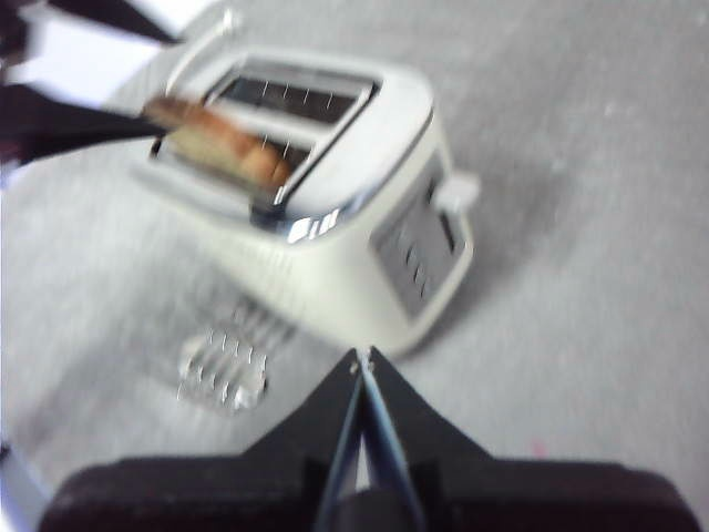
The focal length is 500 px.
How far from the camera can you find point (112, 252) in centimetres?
64.4

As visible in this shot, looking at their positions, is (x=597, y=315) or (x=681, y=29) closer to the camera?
(x=597, y=315)

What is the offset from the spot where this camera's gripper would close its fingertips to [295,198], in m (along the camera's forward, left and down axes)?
(0.180, 0.042, -0.069)

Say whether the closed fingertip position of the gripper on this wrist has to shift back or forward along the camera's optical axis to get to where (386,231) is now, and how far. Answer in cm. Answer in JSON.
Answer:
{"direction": "forward", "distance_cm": 19.3}

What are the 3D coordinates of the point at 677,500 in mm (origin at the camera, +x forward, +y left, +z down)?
(54, -34, 26)

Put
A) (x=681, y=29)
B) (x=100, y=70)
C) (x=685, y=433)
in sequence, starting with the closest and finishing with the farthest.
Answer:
(x=685, y=433) → (x=681, y=29) → (x=100, y=70)

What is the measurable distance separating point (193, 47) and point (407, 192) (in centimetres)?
76.9

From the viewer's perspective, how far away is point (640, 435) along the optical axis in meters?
0.331

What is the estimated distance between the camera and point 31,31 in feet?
0.910

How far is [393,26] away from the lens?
0.742 meters

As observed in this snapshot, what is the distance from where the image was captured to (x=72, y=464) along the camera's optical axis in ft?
1.546

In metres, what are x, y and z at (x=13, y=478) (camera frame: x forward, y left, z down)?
(0.490, 0.345, 0.211)

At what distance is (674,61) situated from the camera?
1.679 feet

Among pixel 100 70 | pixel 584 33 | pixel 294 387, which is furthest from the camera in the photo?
pixel 100 70

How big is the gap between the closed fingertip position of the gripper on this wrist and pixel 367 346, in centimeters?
27.3

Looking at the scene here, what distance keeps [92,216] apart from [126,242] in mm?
104

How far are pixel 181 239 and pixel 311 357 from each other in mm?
264

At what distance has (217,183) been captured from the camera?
0.342 meters

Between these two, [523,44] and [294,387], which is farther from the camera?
[523,44]

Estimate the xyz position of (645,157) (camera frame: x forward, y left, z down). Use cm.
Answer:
(45.6, -25.6, -9.7)

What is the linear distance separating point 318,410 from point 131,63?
1.029 meters

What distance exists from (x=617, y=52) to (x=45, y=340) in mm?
723

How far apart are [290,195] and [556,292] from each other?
0.236 meters

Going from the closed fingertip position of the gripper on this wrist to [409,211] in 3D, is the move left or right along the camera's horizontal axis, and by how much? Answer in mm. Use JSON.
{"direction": "right", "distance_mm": 29}

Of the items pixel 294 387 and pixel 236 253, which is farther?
pixel 294 387

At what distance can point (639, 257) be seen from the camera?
403 millimetres

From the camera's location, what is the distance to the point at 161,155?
0.387m
